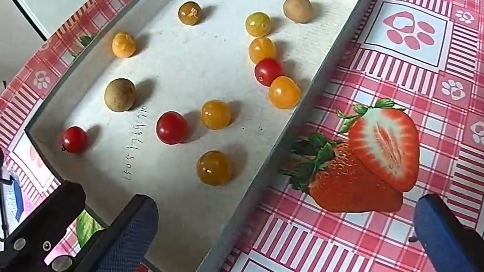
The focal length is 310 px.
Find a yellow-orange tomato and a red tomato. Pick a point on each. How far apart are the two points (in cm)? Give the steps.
Yellow-orange tomato: at (124, 45), depth ~ 25.4 cm
Red tomato: at (172, 126), depth ~ 19.7 cm
Offset in the image plane ~ 10.2 cm
Depth offset = 25.4 - 19.7 = 5.7 cm
Total distance = sqrt(offset in the image plane**2 + depth offset**2) = sqrt(10.2**2 + 5.7**2) = 11.7 cm
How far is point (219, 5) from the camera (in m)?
0.29
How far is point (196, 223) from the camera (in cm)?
17.8
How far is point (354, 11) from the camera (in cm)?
21.8
